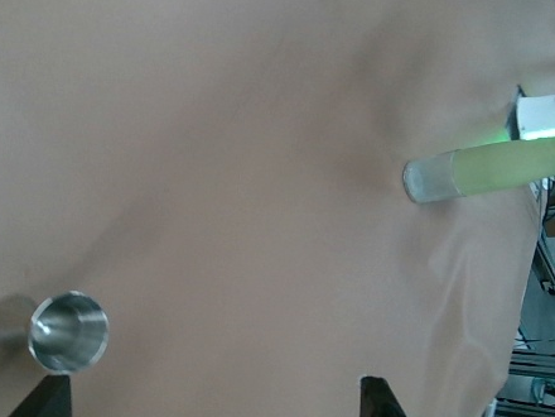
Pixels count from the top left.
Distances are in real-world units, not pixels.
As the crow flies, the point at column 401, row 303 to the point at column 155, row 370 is 42.2 cm.
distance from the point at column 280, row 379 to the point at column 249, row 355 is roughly 5.6 cm
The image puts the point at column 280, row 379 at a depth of 55.7 cm.
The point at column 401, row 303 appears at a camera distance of 74.7 cm.
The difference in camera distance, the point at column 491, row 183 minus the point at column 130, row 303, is 27.2 cm.
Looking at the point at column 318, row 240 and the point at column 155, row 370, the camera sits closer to the point at column 155, row 370.
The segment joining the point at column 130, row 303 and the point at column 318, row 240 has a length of 27.3 cm.
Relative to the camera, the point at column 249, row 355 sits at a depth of 52.9 cm.
